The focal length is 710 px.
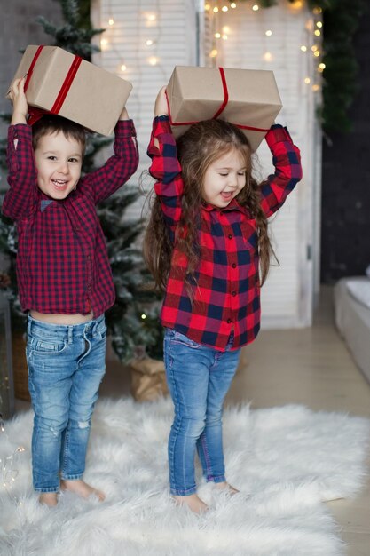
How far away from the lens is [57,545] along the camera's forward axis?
5.46ft

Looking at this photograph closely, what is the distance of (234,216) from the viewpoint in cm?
187

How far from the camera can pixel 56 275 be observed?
1.84 metres

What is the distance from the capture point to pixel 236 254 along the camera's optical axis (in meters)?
1.83

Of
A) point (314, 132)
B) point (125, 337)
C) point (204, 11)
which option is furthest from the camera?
point (314, 132)

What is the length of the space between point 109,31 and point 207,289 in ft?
5.53

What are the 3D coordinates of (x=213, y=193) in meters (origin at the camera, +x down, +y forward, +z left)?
(-0.21, 1.79, -0.07)

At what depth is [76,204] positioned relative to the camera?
188 cm

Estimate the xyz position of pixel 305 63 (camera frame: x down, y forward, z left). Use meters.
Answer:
(-1.15, 3.79, -0.64)

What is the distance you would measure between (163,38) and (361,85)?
2449mm

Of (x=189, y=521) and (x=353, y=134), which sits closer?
(x=189, y=521)

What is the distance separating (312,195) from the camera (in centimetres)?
443

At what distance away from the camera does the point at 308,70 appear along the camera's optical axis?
12.6 feet

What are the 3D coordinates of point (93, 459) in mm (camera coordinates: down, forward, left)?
(565, 2209, 285)

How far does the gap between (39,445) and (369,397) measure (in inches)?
58.4

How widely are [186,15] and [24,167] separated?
166 centimetres

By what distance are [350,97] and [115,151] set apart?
9.88 feet

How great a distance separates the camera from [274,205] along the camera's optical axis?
1.94 meters

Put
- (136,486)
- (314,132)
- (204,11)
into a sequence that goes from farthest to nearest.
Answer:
(314,132) > (204,11) > (136,486)

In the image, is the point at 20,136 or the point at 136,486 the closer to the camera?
the point at 20,136

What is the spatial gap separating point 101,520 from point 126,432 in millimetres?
646

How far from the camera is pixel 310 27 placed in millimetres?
3801
